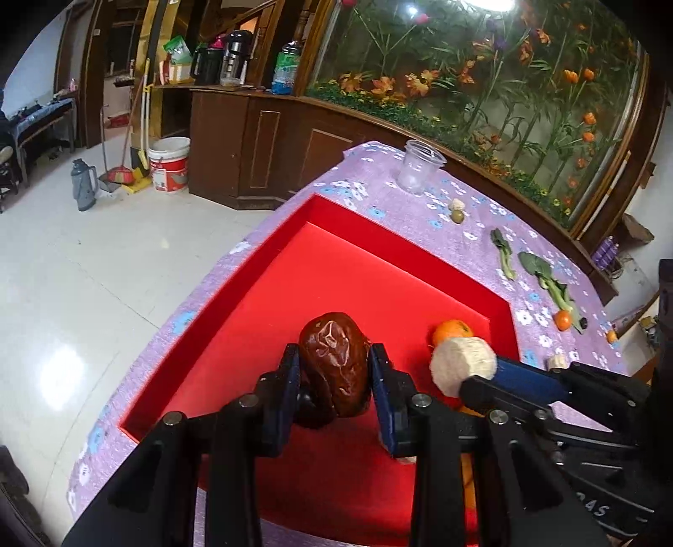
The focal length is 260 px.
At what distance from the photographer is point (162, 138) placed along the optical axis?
52.18 inches

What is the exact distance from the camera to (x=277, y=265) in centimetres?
20.1

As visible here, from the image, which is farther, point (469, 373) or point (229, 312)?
point (229, 312)

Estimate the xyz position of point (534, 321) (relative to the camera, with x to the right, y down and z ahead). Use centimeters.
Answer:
(28.8, 5.4, 29.0)

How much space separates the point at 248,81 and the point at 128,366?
1573 mm

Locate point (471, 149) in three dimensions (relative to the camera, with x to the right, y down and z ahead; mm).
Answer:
(704, -697, 1075)

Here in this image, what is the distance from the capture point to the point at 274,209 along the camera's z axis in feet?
5.150

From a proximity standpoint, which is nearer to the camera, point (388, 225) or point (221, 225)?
point (388, 225)

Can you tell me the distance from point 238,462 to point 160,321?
1.108 metres

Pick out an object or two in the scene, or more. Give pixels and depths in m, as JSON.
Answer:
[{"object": "date", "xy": [334, 361], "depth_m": 0.102}]

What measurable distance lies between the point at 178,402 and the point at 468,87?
1475 millimetres

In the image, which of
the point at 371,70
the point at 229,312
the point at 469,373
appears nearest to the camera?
the point at 469,373

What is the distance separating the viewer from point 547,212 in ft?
3.534

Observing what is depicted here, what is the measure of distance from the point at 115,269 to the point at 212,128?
0.918 meters

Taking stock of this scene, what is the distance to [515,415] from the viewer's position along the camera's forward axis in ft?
0.281

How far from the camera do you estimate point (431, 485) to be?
4.4 cm

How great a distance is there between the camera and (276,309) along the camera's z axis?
0.572ft

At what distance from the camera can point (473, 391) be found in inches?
4.38
